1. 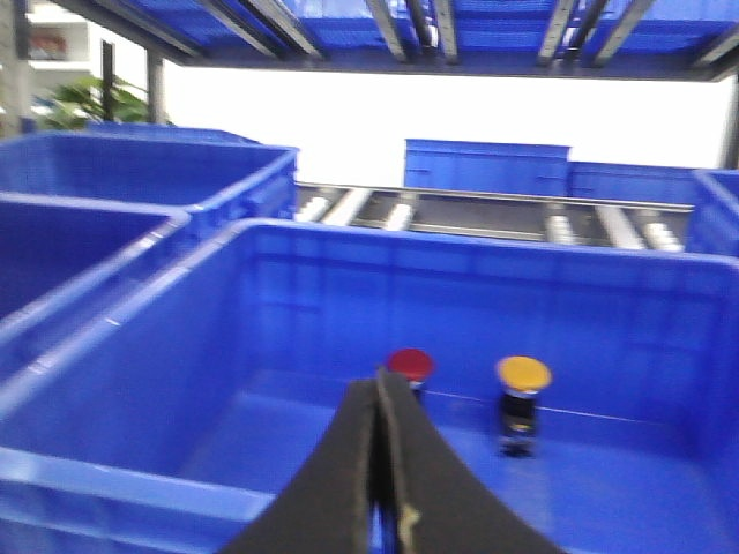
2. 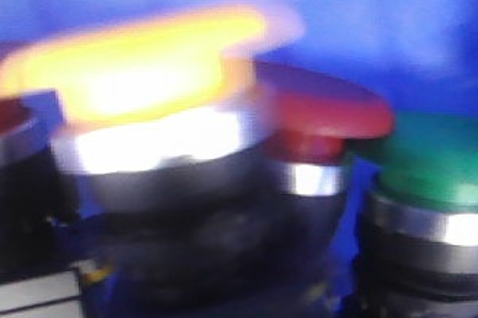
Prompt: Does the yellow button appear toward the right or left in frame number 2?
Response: Left

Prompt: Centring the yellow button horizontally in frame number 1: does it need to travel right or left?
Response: Left

